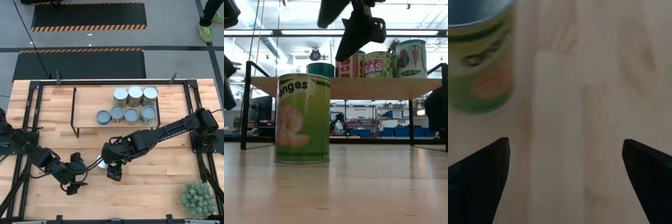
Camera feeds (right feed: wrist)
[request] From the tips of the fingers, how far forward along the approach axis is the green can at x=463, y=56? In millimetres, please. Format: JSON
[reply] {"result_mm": 14}
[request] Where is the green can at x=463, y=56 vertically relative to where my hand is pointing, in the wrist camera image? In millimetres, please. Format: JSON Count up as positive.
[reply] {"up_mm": 48}
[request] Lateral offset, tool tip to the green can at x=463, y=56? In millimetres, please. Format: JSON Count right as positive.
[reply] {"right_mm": -57}
